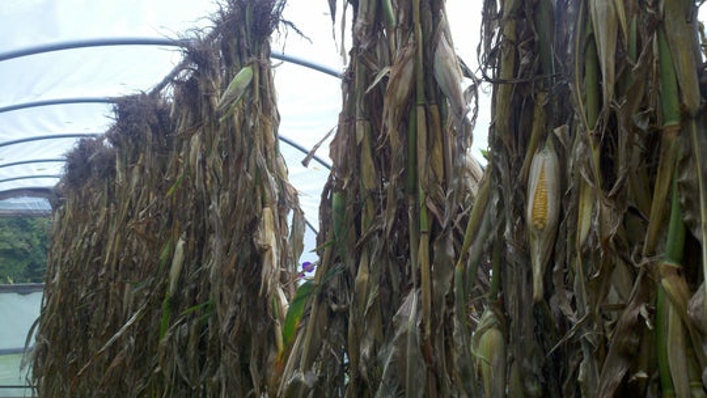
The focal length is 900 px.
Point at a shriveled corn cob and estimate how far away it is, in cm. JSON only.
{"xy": [542, 211], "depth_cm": 144.0}
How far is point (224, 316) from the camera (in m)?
2.138
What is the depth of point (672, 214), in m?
1.360
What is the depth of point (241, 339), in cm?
214.5
